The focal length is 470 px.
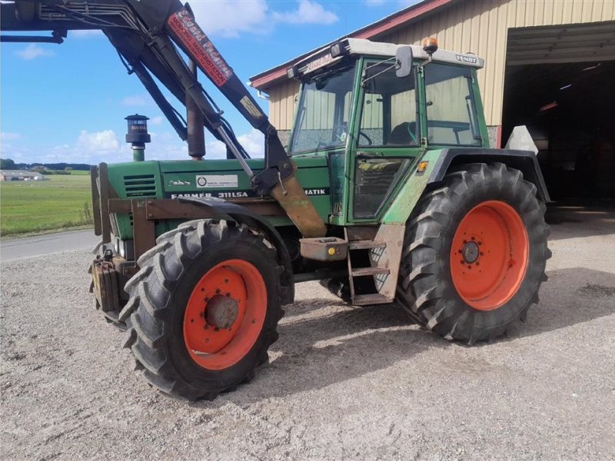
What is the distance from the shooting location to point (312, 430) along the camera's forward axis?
2.68 meters

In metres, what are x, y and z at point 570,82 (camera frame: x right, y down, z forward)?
(9.22, -5.20, 16.41)

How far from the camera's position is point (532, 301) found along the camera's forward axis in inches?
172

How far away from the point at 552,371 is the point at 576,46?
10.2 m

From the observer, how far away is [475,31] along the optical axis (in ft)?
30.2

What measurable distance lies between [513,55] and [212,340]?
37.2 ft

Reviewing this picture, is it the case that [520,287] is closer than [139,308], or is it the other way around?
[139,308]

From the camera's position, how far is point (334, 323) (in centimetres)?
470

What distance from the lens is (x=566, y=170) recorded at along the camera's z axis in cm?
2353

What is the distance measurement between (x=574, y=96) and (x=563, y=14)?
11.6 meters

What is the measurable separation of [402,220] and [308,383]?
5.14 feet

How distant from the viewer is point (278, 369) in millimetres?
3504

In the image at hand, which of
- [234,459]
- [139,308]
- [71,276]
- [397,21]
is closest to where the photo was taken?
[234,459]

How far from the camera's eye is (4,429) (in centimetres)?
273

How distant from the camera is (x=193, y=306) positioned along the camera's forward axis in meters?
3.12

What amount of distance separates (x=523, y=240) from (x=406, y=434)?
8.44 feet

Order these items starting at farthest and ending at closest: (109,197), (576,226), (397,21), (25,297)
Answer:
(576,226) → (397,21) → (25,297) → (109,197)

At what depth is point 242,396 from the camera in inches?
122

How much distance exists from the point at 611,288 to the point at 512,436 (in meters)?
4.39

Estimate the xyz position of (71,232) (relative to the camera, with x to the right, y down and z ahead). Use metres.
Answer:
(-7.26, 0.06, 14.38)

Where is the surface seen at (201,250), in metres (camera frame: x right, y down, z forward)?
(-0.67, 0.12, 2.96)

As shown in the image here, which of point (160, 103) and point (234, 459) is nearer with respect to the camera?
point (234, 459)

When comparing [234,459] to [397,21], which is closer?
[234,459]
